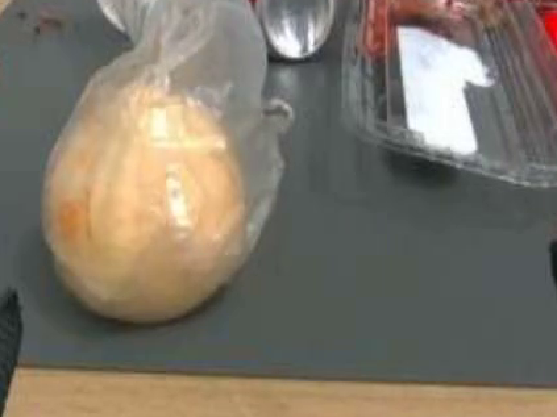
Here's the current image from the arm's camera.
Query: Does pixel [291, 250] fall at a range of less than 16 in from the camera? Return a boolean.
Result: True
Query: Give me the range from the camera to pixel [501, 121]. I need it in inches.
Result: 13.5
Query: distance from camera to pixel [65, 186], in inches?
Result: 8.5
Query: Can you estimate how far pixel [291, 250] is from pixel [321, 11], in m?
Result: 0.182
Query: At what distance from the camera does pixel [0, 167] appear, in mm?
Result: 306
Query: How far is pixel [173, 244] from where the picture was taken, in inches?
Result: 8.4
